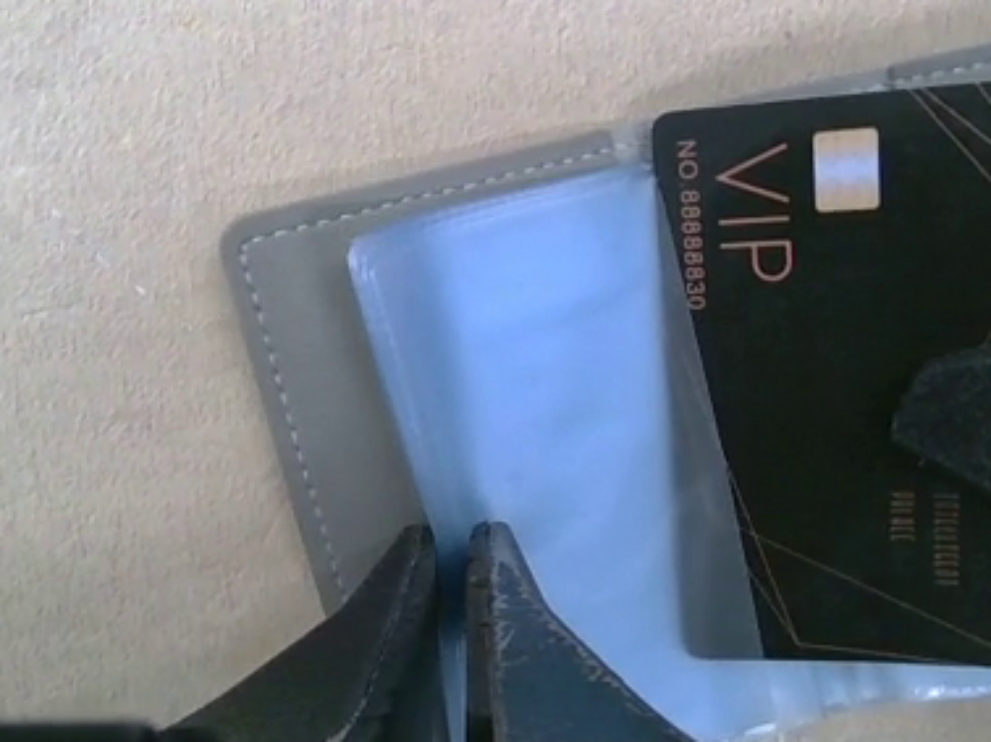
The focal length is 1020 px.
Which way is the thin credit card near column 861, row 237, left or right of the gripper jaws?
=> Right.
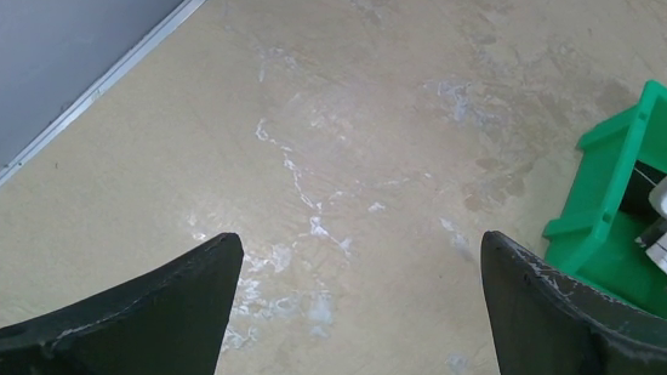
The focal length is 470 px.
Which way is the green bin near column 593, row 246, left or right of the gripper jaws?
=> Right.
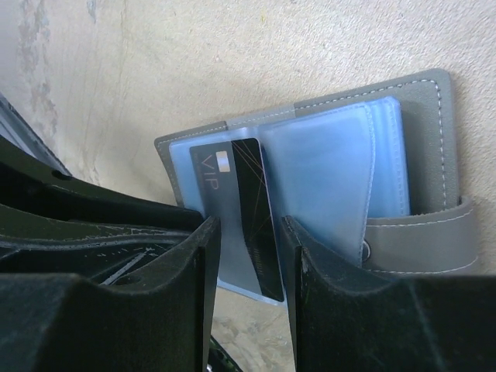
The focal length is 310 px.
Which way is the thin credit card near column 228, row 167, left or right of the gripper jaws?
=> Left.
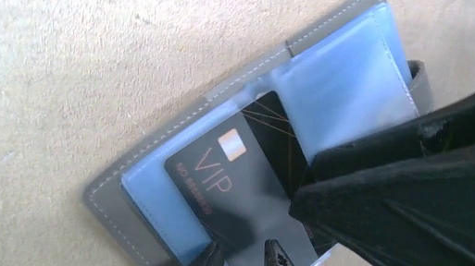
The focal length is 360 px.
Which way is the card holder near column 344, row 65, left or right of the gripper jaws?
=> Right.
